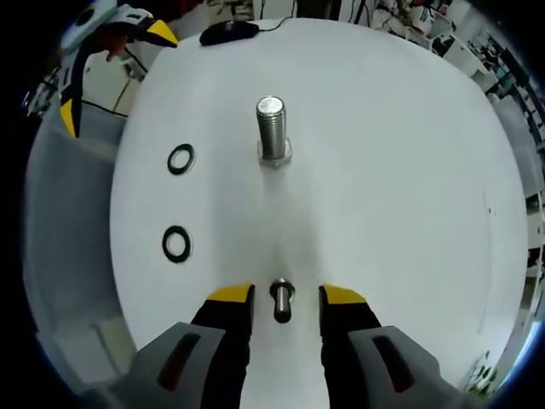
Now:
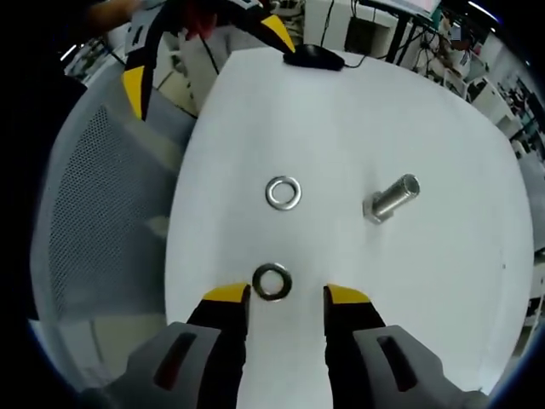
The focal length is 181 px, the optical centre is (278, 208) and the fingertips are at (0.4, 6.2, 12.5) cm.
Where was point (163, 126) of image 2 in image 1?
[101, 134]
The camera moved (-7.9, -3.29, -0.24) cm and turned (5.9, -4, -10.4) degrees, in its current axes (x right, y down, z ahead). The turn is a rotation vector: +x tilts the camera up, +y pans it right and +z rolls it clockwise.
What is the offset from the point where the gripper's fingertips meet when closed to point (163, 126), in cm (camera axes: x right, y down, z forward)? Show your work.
Same point in image 1: (101, 134)
Lens distortion: too large to triangulate
Depth ≈ 17.7 cm
Right of the camera ≈ -14.6 cm
Down from the camera ≈ -10.4 cm
Offset = (right, down, depth) − fingertips = (-14.6, -10.4, 17.7) − (0.4, 6.2, 12.5) = (-15.0, -16.6, 5.2) cm
Between the fingers? no
